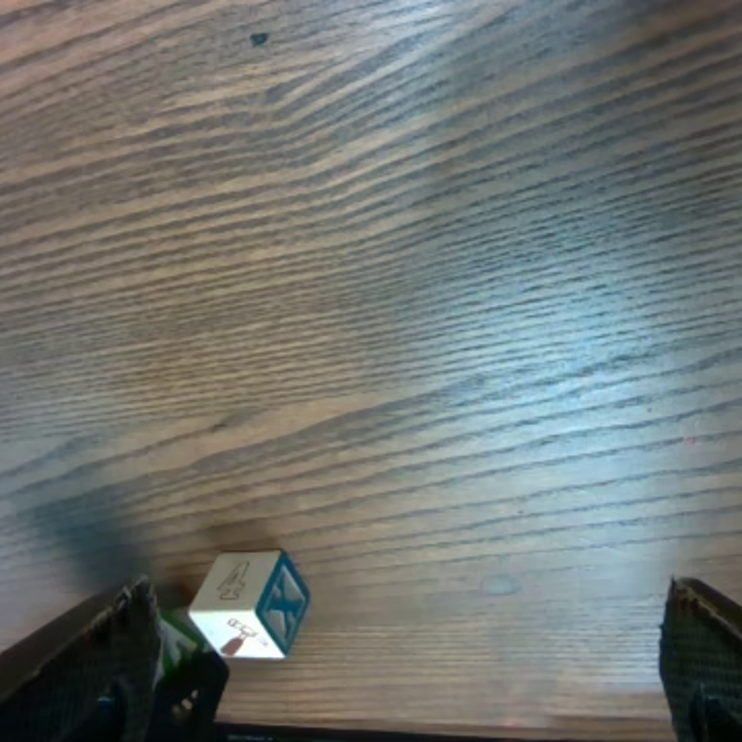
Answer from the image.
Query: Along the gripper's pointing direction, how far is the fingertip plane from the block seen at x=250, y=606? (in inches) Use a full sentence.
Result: Measured along the approach axis, the fingertips are short of the block seen at x=250, y=606 by 4.5 inches.
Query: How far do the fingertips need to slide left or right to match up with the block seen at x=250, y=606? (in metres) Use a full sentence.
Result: The lateral move that lines the hand up with the block seen at x=250, y=606 is 0.058 metres left.
